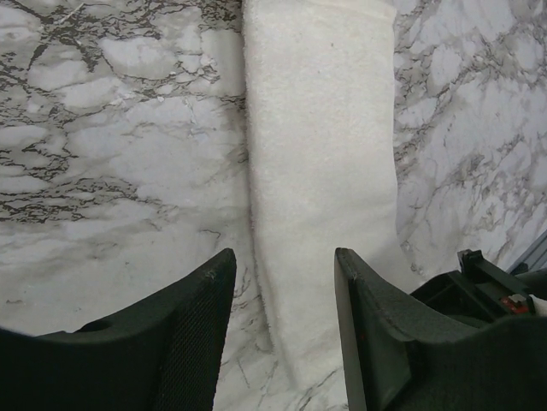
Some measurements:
What's the depth of the towel at 321,154 in this frame? Roughly is fine. Reply in plain English.
The towel at 321,154 lies at roughly 28 centimeters from the camera.
Estimate the camera's range to the spot at pixel 177,261. Roughly is fine. Reply in plain English.
From where the picture was taken, the spot at pixel 177,261 is about 24 centimeters away.
depth of the spot at pixel 363,348
Roughly is fine. Reply in plain English.
The photo places the spot at pixel 363,348 at a depth of 8 centimeters.
What's the z-distance of the spot at pixel 268,188 from the camera? Roughly is fine. Reply in plain English.
The spot at pixel 268,188 sits 25 centimeters from the camera.
Which one is closer up, the spot at pixel 49,375 or the spot at pixel 302,336? Reply in plain English.
Looking at the spot at pixel 49,375 and the spot at pixel 302,336, the camera sits closer to the spot at pixel 49,375.
Is the spot at pixel 406,179 more than 70 centimeters from where the picture was taken? True or false?
false
Say how far the spot at pixel 177,261 is from the towel at 321,154. Roughly is fine. Reply in plain English.
The Euclidean distance from the spot at pixel 177,261 to the towel at 321,154 measures 13 centimeters.
Compute the depth of the spot at pixel 116,266 in camera coordinates. Roughly is fine. Reply in plain English.
Relative to the camera, the spot at pixel 116,266 sits at a depth of 22 centimeters.
